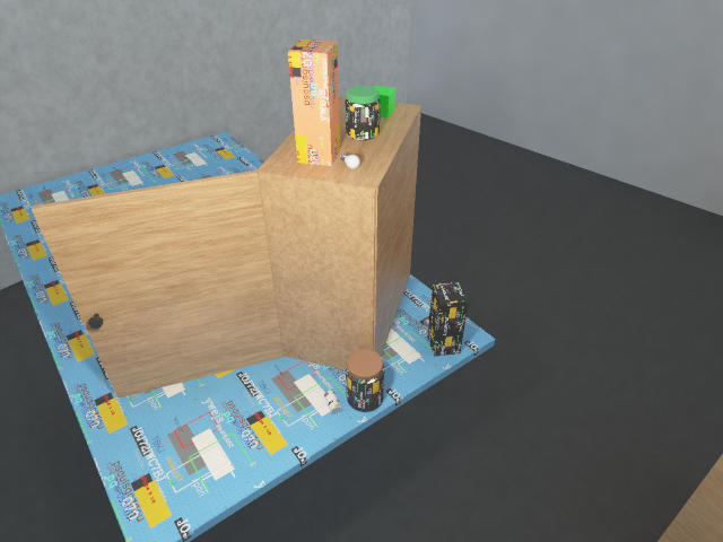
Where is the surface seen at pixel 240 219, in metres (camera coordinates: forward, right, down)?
(1.082, -0.245, -0.104)

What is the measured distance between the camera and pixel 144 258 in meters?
1.063

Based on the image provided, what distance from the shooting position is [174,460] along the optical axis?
3.736 feet

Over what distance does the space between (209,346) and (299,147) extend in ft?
1.725

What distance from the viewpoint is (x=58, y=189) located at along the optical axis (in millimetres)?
2028

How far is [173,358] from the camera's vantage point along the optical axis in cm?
124.4

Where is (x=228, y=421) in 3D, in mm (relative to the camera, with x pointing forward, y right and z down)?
(1213, -301, 341)

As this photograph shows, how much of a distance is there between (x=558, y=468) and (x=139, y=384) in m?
1.628

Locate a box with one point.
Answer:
(446, 318)

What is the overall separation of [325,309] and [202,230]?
0.326 meters

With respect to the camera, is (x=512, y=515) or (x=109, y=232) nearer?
(x=109, y=232)

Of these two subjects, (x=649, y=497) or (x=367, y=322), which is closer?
(x=367, y=322)

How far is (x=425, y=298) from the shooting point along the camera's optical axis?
5.039 feet

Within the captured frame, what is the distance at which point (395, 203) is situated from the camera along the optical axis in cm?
119.3

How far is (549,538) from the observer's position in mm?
1894

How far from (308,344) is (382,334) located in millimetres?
182

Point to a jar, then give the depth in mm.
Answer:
(363,113), 1100 mm

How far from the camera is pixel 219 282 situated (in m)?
1.159

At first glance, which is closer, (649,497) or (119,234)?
(119,234)
